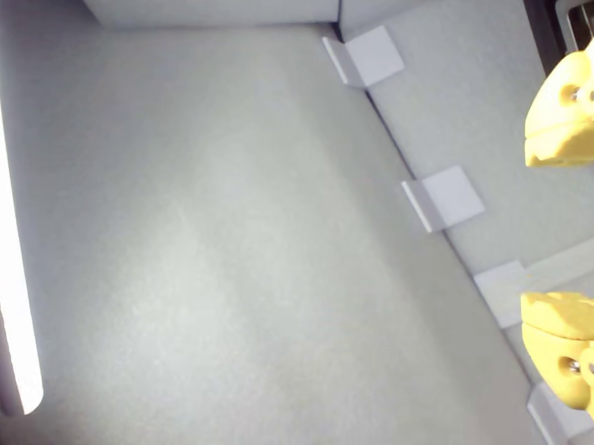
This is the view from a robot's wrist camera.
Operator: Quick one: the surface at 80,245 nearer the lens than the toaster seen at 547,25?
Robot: Yes.
